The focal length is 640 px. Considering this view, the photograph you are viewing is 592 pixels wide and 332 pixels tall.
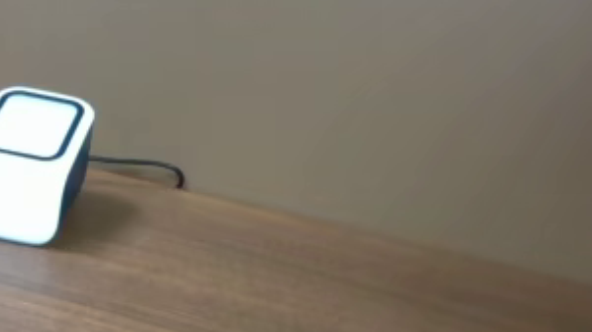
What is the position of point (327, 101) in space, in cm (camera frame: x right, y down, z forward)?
(2.6, -5.9, 60.1)

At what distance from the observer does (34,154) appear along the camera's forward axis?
0.470 metres

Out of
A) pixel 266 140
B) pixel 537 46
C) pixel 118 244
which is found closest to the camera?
pixel 118 244

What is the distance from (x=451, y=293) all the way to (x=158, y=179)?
0.297 metres

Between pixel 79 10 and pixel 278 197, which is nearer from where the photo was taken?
pixel 79 10

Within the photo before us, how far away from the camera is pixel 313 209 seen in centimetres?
63.9

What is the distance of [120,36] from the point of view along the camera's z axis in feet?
1.937

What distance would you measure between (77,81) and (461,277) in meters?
0.404

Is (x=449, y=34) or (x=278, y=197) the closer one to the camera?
(x=449, y=34)

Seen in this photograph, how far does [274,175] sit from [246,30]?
0.141 meters

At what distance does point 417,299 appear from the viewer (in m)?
0.538

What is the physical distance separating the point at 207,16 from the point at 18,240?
259 millimetres

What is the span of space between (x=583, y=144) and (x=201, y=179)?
1.142 ft

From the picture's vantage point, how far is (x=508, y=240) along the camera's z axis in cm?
63.9

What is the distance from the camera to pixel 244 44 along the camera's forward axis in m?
0.587

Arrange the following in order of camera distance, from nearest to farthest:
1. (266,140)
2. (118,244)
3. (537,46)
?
(118,244), (537,46), (266,140)

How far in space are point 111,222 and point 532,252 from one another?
39.9 cm

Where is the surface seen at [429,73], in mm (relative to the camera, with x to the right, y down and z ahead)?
(114, -80, 588)

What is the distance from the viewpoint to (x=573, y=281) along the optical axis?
2.102 feet

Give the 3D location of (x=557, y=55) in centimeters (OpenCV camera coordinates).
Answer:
(21.6, -9.1, 57.8)

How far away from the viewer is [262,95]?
1.978 ft

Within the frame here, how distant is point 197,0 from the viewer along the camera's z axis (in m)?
0.576

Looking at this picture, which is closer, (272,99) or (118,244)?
(118,244)
